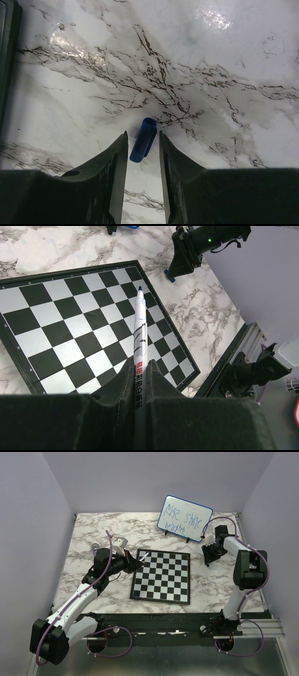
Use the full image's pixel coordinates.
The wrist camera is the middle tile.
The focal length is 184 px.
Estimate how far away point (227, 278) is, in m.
0.72
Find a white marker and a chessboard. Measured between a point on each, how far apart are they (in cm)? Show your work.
White marker: pixel (140, 326), depth ≈ 13.4 cm
Chessboard: pixel (84, 324), depth ≈ 31.7 cm
Difference across the image ≈ 10.9 cm
Depth difference = 31.7 − 13.4 = 18.3 cm
Distance = √(difference across the image² + depth difference²) = √(10.9² + 18.3²) = 21.3 cm
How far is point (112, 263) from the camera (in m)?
0.40
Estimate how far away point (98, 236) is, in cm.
42.6
